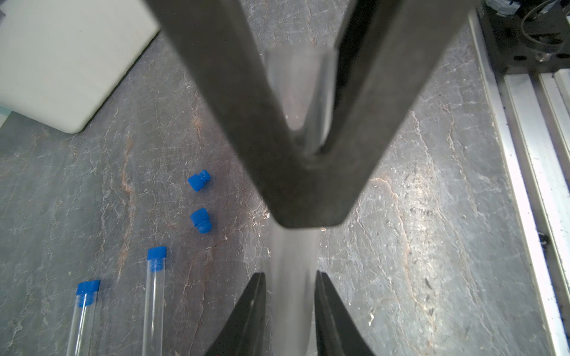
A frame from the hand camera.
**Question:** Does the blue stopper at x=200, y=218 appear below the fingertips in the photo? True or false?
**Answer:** False.

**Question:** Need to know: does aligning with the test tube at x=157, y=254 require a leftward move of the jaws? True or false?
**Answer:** True.

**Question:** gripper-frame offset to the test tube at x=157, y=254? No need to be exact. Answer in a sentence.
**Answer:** The TCP reaches the test tube at x=157, y=254 after a tool-frame translation of 0.13m to the left, 0.07m down and 0.08m forward.

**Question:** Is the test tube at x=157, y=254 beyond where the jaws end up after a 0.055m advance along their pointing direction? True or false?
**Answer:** True.

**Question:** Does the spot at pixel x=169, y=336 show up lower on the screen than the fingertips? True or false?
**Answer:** True.

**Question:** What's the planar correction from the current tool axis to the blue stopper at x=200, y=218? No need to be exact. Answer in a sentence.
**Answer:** It's 0.09m to the left and 0.04m down in the gripper's frame.

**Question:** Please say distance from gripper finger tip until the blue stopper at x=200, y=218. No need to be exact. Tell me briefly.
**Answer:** About 0.14m straight-line.

